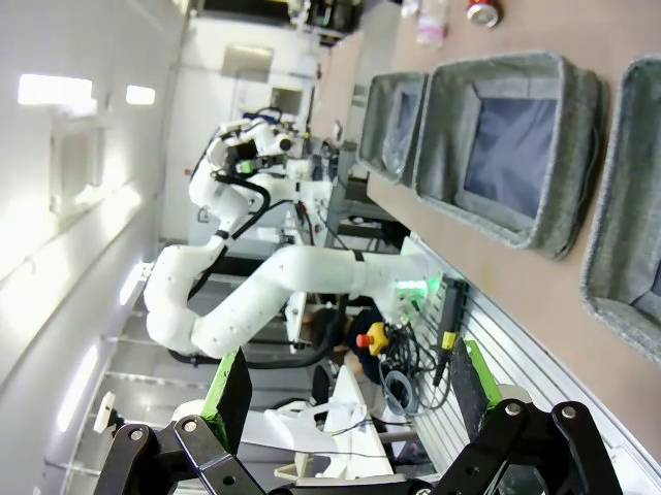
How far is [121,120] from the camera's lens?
127.29 inches

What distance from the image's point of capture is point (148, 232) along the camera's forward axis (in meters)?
4.737

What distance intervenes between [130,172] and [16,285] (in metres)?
2.361

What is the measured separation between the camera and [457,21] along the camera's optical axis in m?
0.620

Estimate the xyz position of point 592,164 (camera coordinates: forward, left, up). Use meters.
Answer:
(0.328, -0.282, 0.097)

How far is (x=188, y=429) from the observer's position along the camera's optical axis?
0.098 metres

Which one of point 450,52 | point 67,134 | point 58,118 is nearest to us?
point 450,52

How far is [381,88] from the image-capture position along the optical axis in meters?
0.850

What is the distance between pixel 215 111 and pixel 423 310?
5.207 meters

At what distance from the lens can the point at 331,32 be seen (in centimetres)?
415.1

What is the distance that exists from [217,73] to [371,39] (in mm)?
2668

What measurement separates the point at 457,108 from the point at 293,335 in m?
1.744

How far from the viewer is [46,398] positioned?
2.078m

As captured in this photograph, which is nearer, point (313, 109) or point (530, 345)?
point (530, 345)

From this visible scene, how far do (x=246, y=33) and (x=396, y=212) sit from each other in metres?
5.350

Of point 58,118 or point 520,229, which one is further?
point 58,118

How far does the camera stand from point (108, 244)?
10.666 ft

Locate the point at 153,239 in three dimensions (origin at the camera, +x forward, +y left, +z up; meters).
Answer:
(5.097, 2.516, 0.222)

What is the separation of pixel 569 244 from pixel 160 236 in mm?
5901

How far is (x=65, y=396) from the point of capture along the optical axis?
94.01 inches

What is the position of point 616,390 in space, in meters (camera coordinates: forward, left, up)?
(0.282, -0.287, -0.135)

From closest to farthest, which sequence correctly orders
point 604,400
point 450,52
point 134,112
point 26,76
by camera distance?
point 604,400 < point 450,52 < point 26,76 < point 134,112
